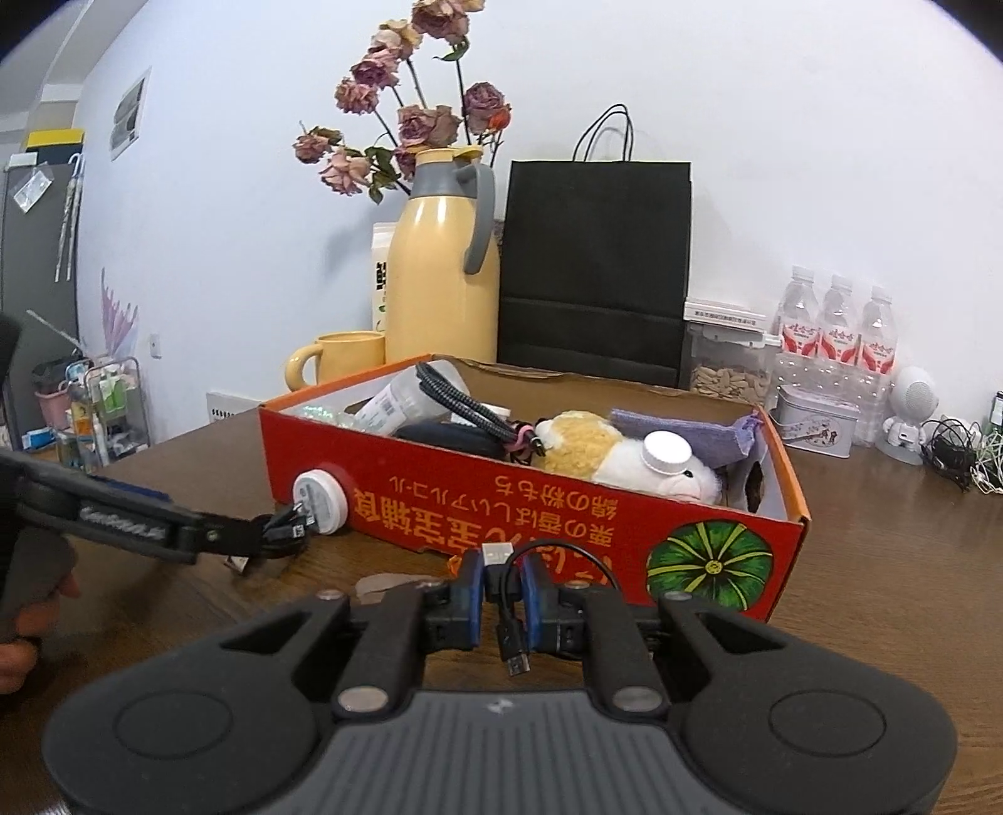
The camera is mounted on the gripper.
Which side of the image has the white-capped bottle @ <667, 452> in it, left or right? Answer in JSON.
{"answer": "right"}

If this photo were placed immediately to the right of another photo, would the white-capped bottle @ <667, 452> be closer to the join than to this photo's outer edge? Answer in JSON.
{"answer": "no"}

